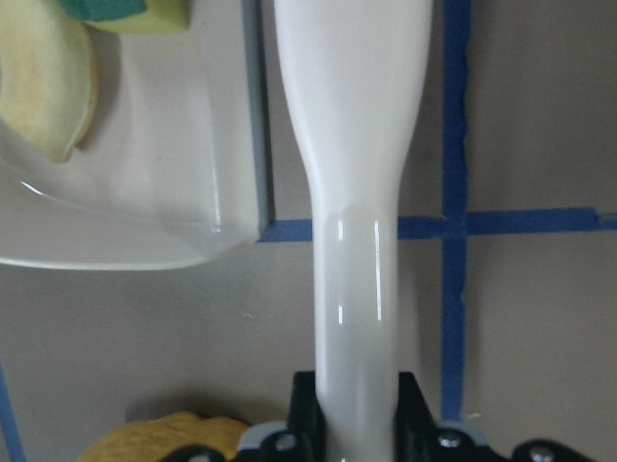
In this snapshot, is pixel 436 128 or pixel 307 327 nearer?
pixel 436 128

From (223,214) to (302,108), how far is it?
10.6cm

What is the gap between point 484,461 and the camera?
10.5 cm

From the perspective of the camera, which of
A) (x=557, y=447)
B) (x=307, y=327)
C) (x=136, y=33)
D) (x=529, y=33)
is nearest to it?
(x=557, y=447)

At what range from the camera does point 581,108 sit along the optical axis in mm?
178

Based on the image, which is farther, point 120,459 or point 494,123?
point 120,459

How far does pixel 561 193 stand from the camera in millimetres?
187

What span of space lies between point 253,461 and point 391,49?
10.0 centimetres

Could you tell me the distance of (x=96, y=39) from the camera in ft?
0.660

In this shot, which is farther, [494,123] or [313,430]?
[494,123]

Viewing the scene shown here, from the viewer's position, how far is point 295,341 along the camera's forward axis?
0.226m

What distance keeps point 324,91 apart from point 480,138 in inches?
3.90

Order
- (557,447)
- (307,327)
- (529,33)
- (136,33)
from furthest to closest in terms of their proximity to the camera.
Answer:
(307,327) > (136,33) > (529,33) > (557,447)

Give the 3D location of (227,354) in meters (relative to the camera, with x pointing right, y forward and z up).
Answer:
(-0.040, 0.235, -0.060)

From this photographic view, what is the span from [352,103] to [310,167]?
0.063 ft

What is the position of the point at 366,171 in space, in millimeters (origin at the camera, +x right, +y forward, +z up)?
(14, 114, 14)

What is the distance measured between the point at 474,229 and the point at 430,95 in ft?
0.192

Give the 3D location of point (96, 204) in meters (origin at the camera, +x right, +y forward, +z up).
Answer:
(-0.098, 0.223, 0.012)

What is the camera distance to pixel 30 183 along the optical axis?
227mm

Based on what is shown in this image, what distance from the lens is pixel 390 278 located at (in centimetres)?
11.9

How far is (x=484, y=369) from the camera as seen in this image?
0.701 ft

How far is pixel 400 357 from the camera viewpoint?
21.9cm

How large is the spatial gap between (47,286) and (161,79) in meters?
0.122
